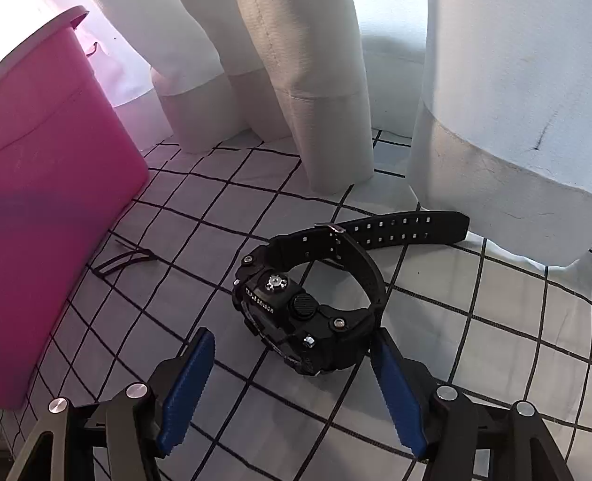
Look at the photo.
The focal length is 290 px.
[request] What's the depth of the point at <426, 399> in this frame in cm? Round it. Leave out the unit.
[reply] 7
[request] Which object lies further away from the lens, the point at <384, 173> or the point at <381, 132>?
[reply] point at <381, 132>
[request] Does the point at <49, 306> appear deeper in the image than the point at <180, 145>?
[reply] no
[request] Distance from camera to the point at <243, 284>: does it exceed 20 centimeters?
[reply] no
